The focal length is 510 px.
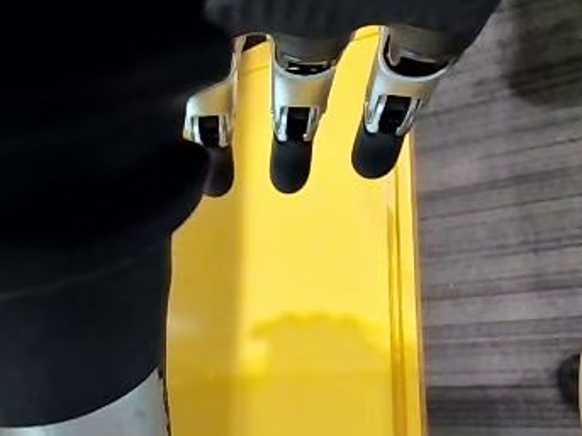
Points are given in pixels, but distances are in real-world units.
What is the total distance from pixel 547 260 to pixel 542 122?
0.537ft

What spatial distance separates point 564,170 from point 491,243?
10.8cm

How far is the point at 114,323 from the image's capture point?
0.055 meters

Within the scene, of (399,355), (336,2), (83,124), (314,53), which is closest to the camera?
(83,124)

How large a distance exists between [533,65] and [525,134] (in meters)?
0.095

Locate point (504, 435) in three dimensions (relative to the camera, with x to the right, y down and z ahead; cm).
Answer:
(22.4, 23.0, 55.2)

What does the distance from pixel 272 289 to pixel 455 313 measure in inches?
11.82

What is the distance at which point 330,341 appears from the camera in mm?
371

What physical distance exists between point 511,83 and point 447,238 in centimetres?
20.5

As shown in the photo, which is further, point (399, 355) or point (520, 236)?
point (520, 236)

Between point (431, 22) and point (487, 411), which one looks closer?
point (431, 22)

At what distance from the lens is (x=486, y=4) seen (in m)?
0.092

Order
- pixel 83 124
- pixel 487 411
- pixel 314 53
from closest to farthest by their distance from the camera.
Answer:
pixel 83 124 < pixel 314 53 < pixel 487 411

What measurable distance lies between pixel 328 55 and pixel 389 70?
0.056ft

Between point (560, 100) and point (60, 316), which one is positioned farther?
point (560, 100)

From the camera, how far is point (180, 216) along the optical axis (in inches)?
2.37

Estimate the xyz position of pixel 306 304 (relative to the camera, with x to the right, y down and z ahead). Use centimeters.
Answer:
(1.1, 6.5, 38.9)

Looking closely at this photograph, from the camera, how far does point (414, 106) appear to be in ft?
0.570

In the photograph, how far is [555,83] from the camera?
68.5cm

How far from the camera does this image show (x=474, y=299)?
61.7cm

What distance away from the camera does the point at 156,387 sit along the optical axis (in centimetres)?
6.4

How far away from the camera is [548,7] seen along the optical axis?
72.7cm

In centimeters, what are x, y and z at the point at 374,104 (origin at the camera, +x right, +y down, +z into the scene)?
(2.5, -3.5, 17.5)
